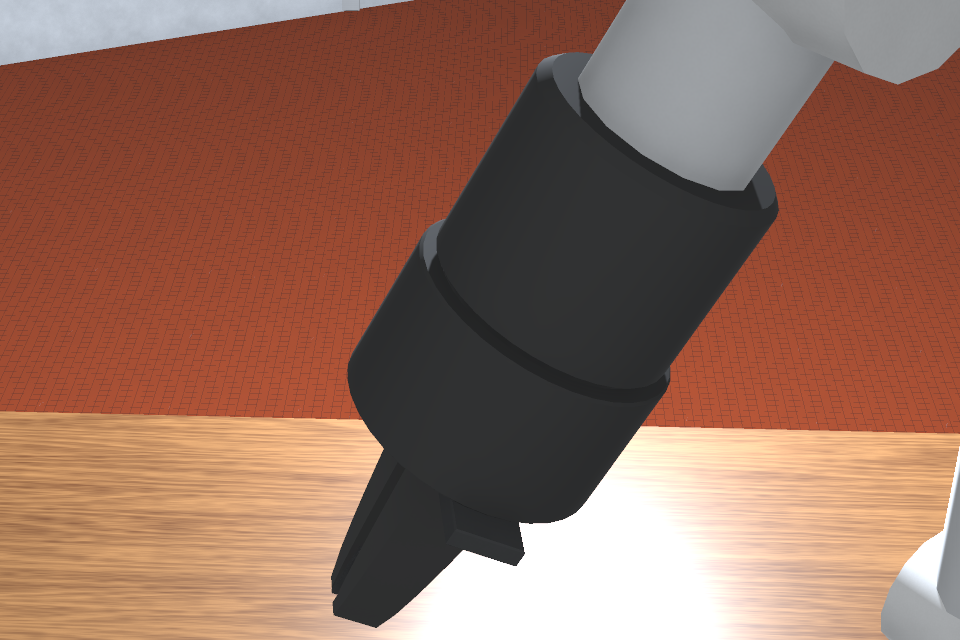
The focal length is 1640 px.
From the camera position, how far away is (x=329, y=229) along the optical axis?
119.98 inches

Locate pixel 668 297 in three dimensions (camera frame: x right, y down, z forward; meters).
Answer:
(0.048, -0.006, 0.418)

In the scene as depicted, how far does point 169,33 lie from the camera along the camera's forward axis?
3.758m

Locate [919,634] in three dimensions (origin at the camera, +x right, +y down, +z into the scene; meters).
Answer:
(0.228, 0.163, 0.852)

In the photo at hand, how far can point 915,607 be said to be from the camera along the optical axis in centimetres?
85.2

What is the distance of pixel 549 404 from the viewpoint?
16.86 inches

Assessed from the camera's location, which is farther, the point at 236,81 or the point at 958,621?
the point at 236,81

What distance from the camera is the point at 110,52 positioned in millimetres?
3696

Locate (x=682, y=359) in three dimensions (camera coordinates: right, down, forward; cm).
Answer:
(33.4, 6.5, 270.8)

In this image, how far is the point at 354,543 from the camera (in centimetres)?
50.7

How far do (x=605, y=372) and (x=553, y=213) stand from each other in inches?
1.83

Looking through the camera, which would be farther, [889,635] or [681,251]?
[889,635]

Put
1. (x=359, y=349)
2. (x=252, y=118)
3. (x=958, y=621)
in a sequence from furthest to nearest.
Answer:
(x=252, y=118)
(x=958, y=621)
(x=359, y=349)

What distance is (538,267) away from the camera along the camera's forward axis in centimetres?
41.6

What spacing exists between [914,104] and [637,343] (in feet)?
10.714

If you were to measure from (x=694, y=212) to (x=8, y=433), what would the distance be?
902mm

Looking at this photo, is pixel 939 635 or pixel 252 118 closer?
pixel 939 635

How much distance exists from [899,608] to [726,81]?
533 mm

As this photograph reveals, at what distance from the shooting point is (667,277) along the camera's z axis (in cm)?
41.4

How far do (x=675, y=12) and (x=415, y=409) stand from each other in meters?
0.125

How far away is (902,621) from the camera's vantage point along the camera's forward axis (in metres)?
0.859

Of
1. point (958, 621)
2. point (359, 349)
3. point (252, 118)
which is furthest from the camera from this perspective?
point (252, 118)

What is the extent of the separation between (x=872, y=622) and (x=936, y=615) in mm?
213
